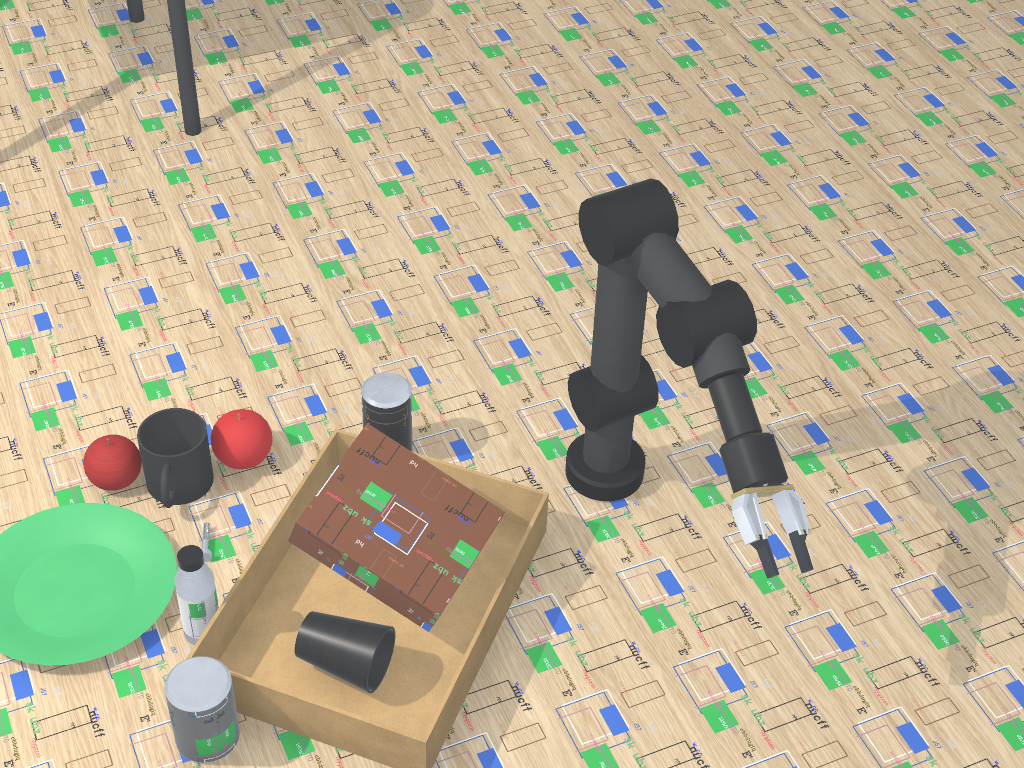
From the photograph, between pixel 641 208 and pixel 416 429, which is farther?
pixel 416 429

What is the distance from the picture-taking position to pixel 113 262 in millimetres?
2446

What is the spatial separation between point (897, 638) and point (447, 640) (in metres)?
0.558

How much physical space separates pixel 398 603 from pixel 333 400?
449 millimetres

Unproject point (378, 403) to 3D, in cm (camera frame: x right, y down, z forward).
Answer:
(-17.4, 2.5, 207.4)

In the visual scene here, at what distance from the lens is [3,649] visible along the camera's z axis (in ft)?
6.238

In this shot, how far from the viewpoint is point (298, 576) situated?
2016 mm

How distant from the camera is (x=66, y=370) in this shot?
2.273m

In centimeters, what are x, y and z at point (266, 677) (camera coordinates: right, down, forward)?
(-29.3, 35.1, 190.5)

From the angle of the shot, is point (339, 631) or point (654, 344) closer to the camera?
point (339, 631)

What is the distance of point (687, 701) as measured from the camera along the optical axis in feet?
6.240

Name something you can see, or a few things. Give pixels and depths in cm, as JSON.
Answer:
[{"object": "can", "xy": [389, 406], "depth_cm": 207.4}, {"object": "plate", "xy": [81, 582], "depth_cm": 199.7}]

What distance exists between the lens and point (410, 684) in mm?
1904

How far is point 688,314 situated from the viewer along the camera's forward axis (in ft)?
5.990

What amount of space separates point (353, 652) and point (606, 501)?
17.48 inches

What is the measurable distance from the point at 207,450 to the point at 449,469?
31.8cm

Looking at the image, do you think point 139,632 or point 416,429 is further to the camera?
point 416,429

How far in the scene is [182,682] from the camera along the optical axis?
1.768m
